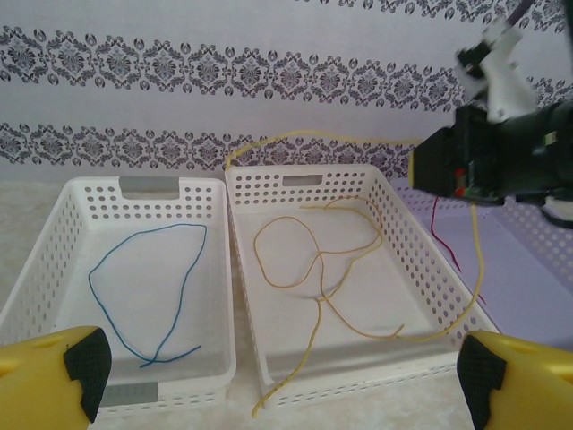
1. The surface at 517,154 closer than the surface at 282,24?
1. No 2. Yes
2
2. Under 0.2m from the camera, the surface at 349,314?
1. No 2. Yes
1
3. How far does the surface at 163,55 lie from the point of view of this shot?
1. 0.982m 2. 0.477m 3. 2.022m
2
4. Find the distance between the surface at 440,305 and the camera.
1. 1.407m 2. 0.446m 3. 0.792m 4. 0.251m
2
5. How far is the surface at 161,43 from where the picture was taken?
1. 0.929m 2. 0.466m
2
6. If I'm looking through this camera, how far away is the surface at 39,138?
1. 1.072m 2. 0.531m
2
